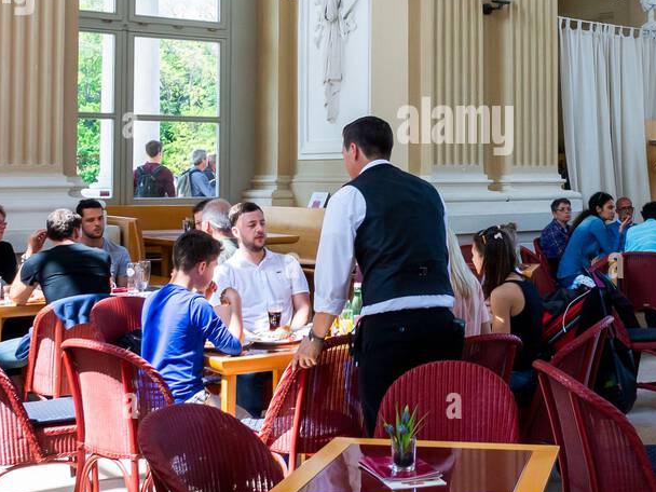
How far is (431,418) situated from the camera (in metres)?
3.13

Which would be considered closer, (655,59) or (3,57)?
(3,57)

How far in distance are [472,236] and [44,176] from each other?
11.7 feet

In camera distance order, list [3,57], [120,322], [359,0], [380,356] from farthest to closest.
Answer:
1. [359,0]
2. [3,57]
3. [120,322]
4. [380,356]

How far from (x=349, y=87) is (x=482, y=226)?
181 centimetres

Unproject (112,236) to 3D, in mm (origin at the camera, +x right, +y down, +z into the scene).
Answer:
(-1451, -71, 7221)

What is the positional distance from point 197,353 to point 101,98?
6582 millimetres

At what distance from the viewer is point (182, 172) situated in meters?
10.3

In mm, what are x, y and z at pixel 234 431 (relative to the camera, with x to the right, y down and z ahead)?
(-232, 469, 2691)

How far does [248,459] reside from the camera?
108 inches

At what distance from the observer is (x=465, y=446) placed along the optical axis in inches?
109

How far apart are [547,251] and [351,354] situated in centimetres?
456

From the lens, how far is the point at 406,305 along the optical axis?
3.49m

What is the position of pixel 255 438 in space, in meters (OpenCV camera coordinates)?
(-0.18, 0.50, 2.75)

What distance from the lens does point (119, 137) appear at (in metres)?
10.1

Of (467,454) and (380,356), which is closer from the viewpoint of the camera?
(467,454)

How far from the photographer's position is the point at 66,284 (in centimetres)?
517

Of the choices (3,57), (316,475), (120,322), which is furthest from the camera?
(3,57)

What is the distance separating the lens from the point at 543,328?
181 inches

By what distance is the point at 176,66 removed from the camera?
33.9 feet

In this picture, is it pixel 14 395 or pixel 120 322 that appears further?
pixel 120 322

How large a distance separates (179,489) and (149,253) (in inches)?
292

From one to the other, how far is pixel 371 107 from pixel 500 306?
4826 millimetres
